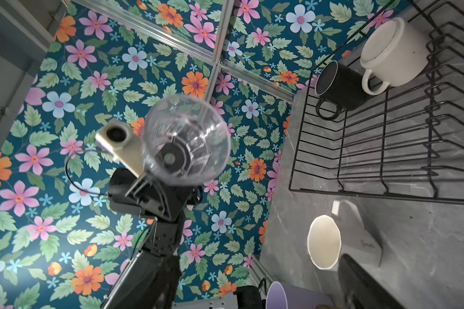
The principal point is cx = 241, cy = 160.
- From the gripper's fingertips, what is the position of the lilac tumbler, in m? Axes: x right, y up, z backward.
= (0.068, -0.200, -0.247)
